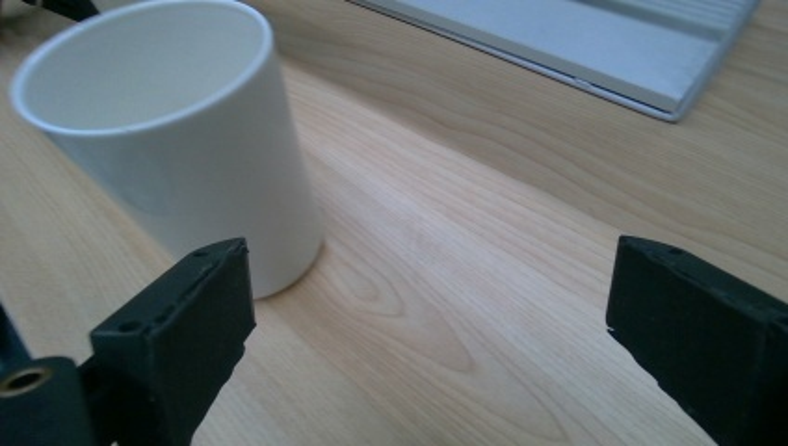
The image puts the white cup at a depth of 15.8 centimeters.
